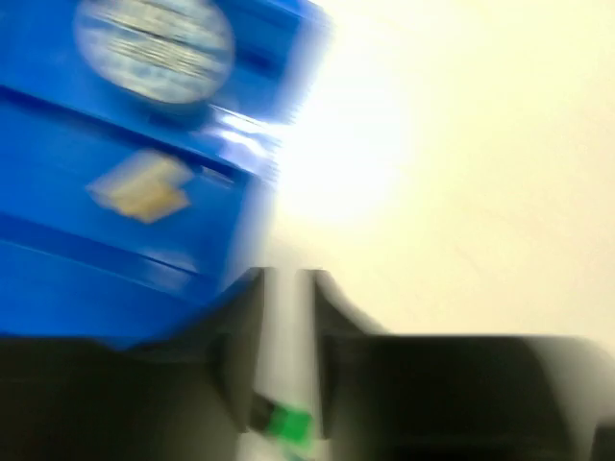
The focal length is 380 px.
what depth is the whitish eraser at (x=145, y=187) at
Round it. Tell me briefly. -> Depth: 25 cm.
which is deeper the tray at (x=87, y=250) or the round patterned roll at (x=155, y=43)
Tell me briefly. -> The tray.
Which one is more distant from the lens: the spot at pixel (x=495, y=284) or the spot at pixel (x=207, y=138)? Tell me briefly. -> the spot at pixel (x=495, y=284)
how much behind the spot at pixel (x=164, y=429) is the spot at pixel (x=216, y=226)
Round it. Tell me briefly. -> About 21 cm further away.
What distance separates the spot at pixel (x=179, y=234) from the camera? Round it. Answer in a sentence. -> The depth is 28 cm.
